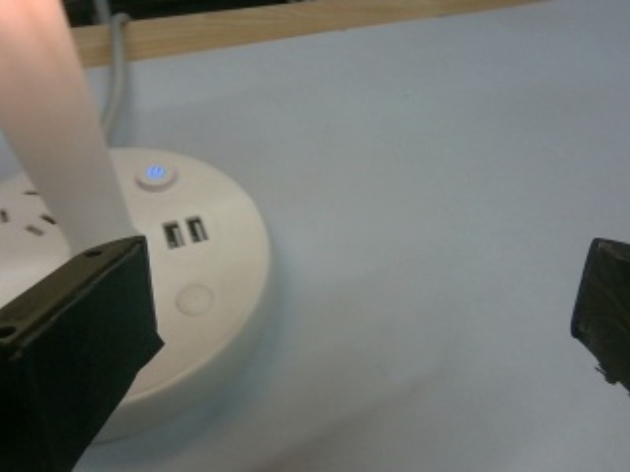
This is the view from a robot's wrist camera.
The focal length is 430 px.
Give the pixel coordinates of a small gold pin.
I can't find the small gold pin in this picture.

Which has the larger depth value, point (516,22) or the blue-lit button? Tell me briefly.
Ranking point (516,22) and the blue-lit button by depth, the farther comes out as point (516,22).

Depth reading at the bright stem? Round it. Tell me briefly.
Measured from the camera, the bright stem is 10 centimetres away.

